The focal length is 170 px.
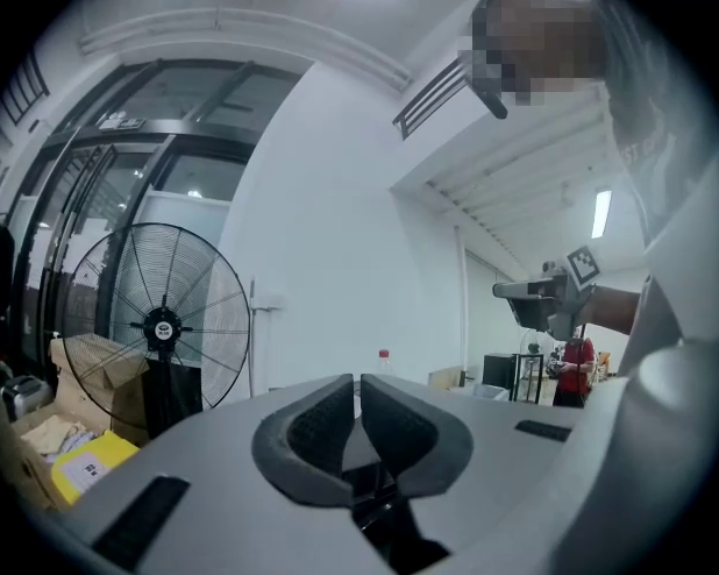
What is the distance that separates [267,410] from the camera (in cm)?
6.2

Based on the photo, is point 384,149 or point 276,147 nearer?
point 276,147

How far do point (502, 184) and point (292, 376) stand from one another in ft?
8.672

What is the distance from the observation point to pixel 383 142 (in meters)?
1.631

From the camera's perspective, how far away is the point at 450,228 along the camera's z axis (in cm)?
203.8

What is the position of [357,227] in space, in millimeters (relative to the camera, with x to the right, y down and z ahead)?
(-13, -454, 1291)

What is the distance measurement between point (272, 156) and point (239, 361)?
135.0 cm

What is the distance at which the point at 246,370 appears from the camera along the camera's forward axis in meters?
0.763

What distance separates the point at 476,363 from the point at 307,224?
8.630ft

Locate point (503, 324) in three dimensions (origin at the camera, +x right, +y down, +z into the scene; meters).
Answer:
(2.719, 0.691, 2.770)

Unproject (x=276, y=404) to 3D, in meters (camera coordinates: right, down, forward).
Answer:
(-0.038, 0.054, 0.067)

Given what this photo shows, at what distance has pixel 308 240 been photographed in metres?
1.083

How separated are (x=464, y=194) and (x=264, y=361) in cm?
252.2

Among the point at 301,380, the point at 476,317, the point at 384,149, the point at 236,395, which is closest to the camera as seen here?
the point at 236,395

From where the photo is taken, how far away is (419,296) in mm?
1540

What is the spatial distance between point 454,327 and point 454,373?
0.498 metres

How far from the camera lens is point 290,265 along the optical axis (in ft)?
3.296

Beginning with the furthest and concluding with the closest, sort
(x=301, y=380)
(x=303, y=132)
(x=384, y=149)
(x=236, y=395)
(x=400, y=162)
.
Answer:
(x=384, y=149), (x=400, y=162), (x=303, y=132), (x=301, y=380), (x=236, y=395)

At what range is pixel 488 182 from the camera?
59.68 inches

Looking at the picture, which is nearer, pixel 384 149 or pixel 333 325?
pixel 333 325

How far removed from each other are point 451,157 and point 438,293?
48.71 inches

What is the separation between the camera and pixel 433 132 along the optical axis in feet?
3.549

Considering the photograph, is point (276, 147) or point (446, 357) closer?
point (276, 147)
